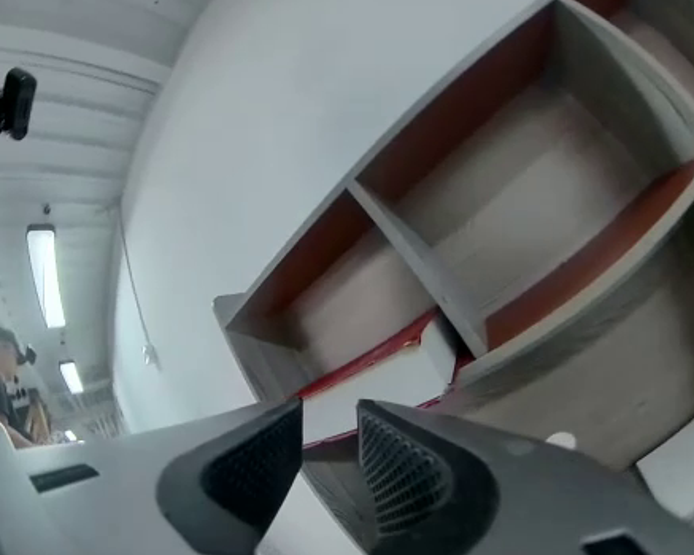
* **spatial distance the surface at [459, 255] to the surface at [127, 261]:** 1930 millimetres.
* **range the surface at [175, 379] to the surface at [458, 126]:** 1314 millimetres.
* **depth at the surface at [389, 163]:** 243 millimetres.
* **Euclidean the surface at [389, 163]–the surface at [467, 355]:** 204 millimetres.
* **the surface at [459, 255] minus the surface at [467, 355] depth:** 109 millimetres.
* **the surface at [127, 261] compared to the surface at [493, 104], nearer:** The surface at [493, 104].
